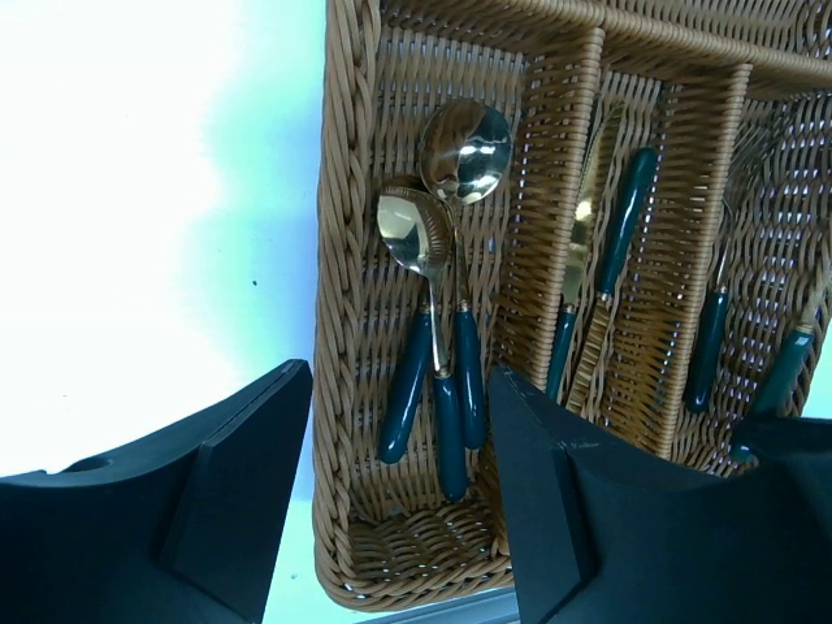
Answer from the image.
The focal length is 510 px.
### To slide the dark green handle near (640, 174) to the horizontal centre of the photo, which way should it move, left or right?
left

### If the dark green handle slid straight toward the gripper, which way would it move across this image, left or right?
left

